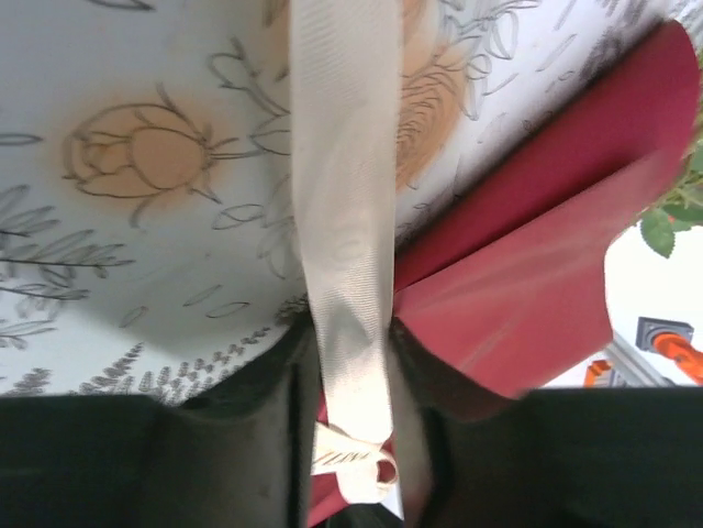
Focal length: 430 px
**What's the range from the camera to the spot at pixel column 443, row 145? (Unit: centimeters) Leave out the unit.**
11.6

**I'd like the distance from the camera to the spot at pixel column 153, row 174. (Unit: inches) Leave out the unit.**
2.5

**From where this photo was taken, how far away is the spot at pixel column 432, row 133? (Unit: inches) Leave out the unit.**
4.2

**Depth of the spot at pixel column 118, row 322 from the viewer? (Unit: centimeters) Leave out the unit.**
8.4

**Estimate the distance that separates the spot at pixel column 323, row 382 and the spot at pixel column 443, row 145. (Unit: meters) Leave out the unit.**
0.082

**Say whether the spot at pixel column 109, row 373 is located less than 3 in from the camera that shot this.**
nope

